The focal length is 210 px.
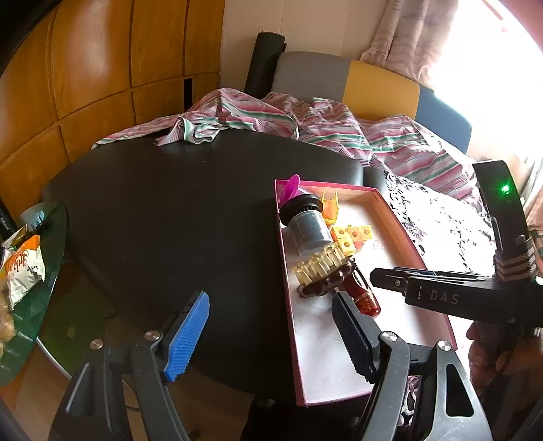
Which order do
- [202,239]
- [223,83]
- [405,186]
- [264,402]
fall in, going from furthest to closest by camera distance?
[223,83] → [405,186] → [202,239] → [264,402]

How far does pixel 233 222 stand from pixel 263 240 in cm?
5.3

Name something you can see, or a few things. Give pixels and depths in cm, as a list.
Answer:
- black table (176,210): 29.6 cm
- cylinder (365,298): 18.9 cm

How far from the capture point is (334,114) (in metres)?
0.70

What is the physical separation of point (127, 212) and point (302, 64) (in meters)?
1.05

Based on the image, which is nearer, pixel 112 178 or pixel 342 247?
pixel 342 247

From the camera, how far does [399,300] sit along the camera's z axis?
0.21 meters

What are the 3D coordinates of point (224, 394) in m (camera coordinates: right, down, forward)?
(-0.039, 0.135, 0.140)

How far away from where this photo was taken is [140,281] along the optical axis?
0.21 metres

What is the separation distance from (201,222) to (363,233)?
0.22 meters

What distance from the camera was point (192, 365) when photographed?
0.505ft

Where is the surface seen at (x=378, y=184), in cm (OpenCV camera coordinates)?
(24.9, -12.1, 42.0)

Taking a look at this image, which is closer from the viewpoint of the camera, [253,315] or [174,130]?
[253,315]

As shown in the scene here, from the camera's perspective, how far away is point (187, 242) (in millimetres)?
256

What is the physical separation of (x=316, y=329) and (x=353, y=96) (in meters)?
1.03

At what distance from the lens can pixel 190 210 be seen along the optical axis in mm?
300

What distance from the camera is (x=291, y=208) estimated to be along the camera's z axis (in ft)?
0.80

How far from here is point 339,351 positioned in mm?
172
